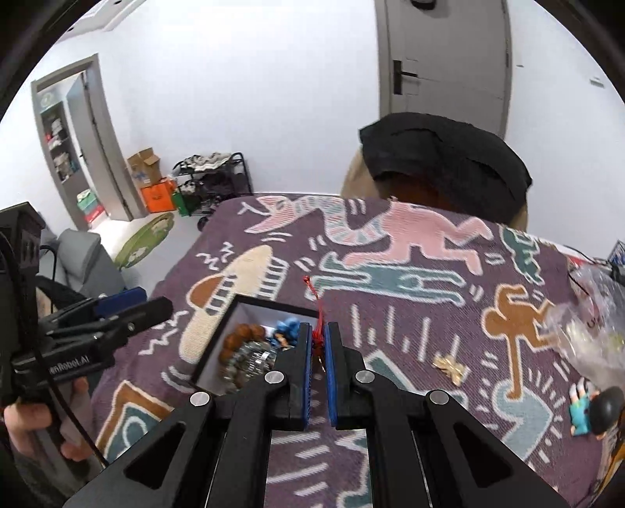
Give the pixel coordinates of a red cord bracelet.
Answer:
[318, 335]

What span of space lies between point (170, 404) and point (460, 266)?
45.4 cm

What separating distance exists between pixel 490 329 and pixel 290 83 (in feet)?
5.449

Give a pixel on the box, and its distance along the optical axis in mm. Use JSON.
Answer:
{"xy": [234, 303], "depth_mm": 256}

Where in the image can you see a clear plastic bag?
(586, 324)

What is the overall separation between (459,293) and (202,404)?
0.337m

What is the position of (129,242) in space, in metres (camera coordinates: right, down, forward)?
(-1.831, -0.260, 1.822)

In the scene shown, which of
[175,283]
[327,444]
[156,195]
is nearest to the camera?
[327,444]

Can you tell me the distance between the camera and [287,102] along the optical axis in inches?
52.23

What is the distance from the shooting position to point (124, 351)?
10.07 inches

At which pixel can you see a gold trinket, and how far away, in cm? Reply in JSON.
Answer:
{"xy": [451, 367], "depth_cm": 22.4}

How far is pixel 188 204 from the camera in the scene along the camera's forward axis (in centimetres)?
190.2

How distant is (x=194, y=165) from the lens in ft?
5.131

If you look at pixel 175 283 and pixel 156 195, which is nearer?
pixel 175 283

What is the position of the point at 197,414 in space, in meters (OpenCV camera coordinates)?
(-0.036, 0.044, 0.056)

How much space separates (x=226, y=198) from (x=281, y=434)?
1855 millimetres

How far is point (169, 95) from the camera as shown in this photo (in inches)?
52.43

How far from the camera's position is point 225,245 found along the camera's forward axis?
41.5cm

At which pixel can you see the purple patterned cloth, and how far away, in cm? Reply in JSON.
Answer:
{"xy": [391, 250], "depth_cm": 37.2}

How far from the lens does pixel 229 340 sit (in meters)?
0.236

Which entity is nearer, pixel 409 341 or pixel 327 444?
pixel 327 444

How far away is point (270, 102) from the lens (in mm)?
1338
